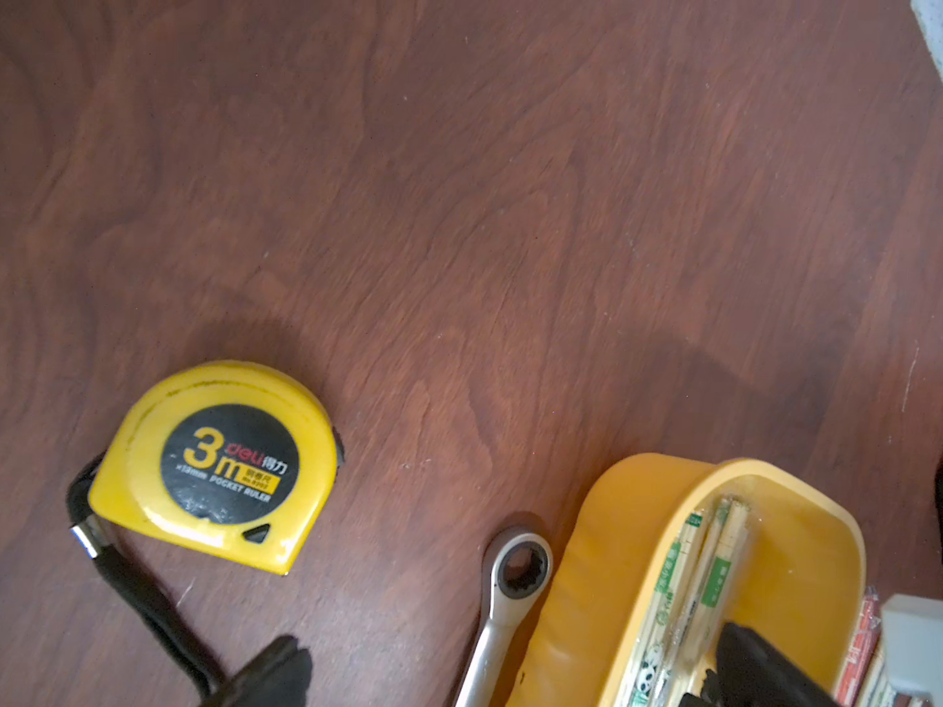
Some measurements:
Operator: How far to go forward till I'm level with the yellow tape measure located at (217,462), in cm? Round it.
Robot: 4 centimeters
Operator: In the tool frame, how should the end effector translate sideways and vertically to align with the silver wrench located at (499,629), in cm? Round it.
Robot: left 1 centimeter; down 9 centimeters
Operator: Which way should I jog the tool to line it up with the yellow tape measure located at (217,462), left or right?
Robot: left
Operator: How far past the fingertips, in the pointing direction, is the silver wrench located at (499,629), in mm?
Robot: 70 millimeters
